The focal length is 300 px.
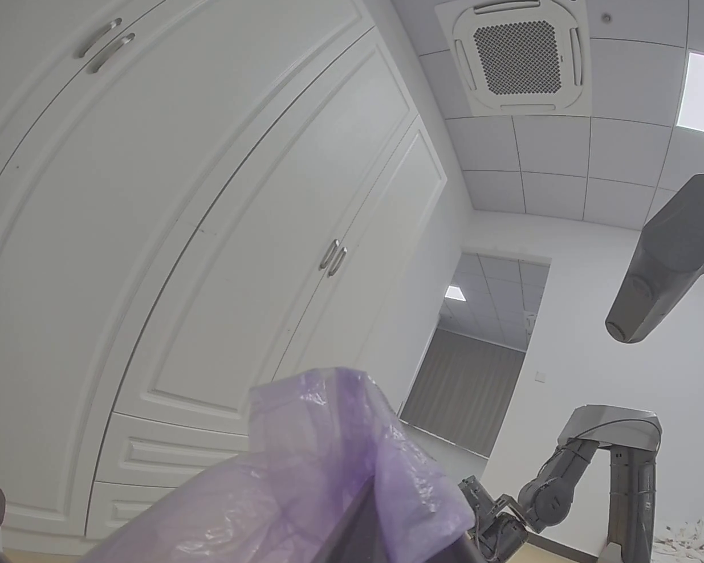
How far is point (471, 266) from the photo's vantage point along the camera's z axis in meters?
4.342

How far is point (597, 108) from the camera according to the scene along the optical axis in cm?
147.4

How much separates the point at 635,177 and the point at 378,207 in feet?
7.434

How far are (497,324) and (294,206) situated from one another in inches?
230.99

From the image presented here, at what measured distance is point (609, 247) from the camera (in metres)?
2.128

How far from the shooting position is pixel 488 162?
2539mm

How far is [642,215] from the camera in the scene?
72.56 inches

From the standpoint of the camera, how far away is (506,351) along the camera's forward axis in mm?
5691

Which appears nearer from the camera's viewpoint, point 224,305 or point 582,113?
point 224,305

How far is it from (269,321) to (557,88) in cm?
222.5

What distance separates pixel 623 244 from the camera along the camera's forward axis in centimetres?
205.0

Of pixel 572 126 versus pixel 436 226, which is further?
pixel 436 226

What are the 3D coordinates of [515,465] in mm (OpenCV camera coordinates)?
(1262, 1439, 1804)

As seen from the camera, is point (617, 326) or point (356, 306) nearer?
point (617, 326)

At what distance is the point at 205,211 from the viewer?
638mm

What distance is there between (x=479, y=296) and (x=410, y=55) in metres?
4.151

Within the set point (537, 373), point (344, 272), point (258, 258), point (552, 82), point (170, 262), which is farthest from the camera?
point (537, 373)

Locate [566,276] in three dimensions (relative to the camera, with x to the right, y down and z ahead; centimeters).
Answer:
(193.9, -10.5, 226.3)

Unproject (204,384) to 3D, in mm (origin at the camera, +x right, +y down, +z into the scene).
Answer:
(-377, 246, 684)

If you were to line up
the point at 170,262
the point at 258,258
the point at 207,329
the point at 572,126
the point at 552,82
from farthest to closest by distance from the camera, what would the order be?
the point at 572,126, the point at 552,82, the point at 258,258, the point at 207,329, the point at 170,262

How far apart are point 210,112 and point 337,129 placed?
38.9 cm

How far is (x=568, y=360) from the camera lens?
1.931 m

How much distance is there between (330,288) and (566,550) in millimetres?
2518
